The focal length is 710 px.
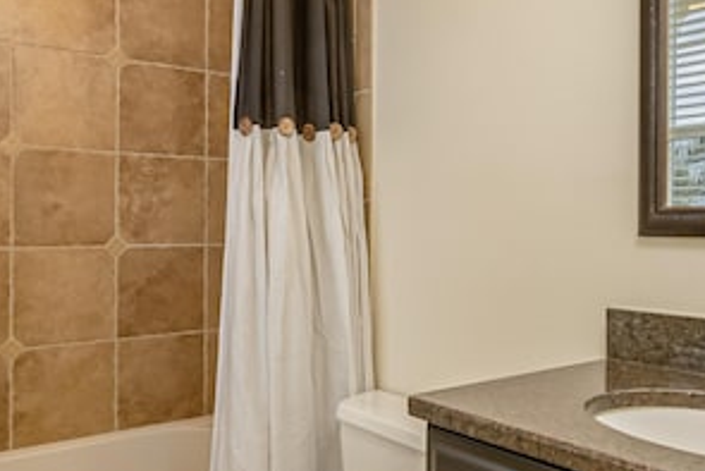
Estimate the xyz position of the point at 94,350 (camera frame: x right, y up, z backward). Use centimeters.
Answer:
(-86, -39, -244)

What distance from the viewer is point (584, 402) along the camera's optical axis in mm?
1052

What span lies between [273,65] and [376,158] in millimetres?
401

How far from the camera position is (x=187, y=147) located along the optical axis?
2.62m

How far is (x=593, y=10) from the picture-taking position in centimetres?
146

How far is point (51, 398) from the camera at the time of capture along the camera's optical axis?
2.37 meters

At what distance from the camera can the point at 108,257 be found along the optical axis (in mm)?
2462

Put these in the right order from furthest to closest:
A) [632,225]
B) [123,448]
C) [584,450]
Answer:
[123,448], [632,225], [584,450]

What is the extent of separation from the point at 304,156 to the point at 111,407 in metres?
1.15

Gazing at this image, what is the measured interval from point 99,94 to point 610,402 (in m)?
1.97

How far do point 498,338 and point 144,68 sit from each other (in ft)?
5.19

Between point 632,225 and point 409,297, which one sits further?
point 409,297

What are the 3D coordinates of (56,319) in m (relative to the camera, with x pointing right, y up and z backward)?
(-0.95, -0.27, -2.37)

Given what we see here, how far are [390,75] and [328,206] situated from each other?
0.42m

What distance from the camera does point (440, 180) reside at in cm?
188

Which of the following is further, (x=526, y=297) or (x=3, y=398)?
(x=3, y=398)

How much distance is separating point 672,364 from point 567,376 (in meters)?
0.21

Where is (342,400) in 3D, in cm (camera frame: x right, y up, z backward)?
(-2, -46, -198)

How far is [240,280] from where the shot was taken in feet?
6.36

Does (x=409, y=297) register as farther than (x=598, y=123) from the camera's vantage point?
Yes

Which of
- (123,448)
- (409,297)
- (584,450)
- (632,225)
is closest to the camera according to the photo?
(584,450)

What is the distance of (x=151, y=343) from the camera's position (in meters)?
2.55

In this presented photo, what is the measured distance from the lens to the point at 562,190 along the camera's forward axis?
153cm
